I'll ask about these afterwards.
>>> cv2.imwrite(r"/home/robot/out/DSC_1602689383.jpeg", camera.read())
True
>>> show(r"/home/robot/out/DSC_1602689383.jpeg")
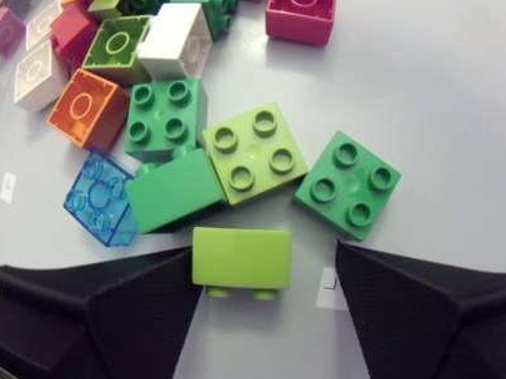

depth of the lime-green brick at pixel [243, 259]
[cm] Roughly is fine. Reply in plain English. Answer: That's 8cm.
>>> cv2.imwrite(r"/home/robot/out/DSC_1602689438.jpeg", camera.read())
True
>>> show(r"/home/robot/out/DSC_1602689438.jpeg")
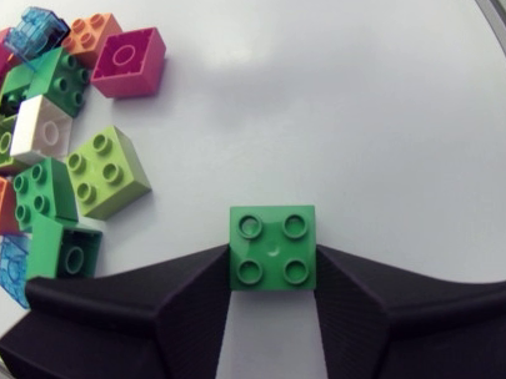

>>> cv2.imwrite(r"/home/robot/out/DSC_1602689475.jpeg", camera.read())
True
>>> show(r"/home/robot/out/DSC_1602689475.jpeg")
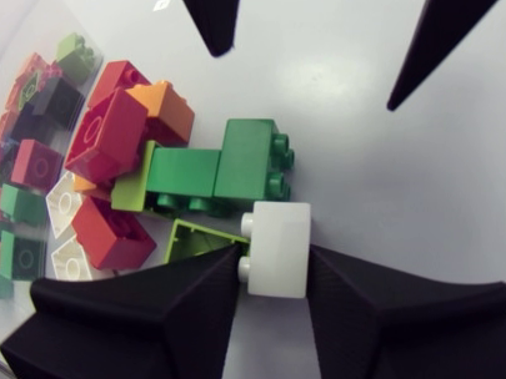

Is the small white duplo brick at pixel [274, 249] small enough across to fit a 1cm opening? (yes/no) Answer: No.
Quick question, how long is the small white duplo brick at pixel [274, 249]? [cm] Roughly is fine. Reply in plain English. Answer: Around 3cm long.
